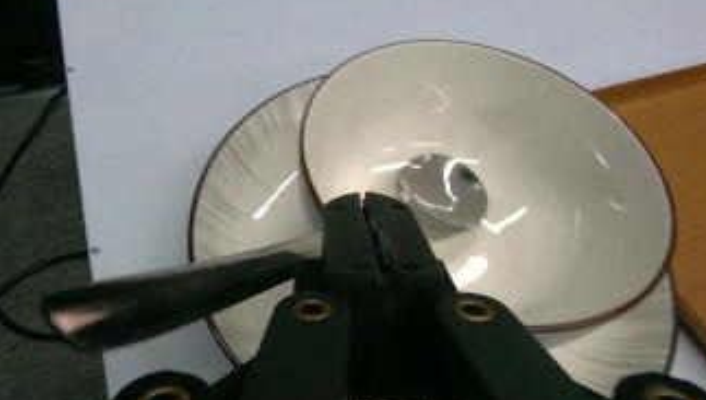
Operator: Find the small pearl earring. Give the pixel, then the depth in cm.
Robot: I can't answer that: there isn't a small pearl earring in the photo.
Operator: Distance of the spot at pixel <199, 363> from the lens? Round it. Answer in a sentence.
Robot: Seen from the camera, the spot at pixel <199, 363> lies at a depth of 17 centimetres.
Operator: What's the depth of the spot at pixel <333, 224> in this frame? Round it. Answer in a sentence.
Robot: From where the picture was taken, the spot at pixel <333, 224> is about 10 centimetres away.
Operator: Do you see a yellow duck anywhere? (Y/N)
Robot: N
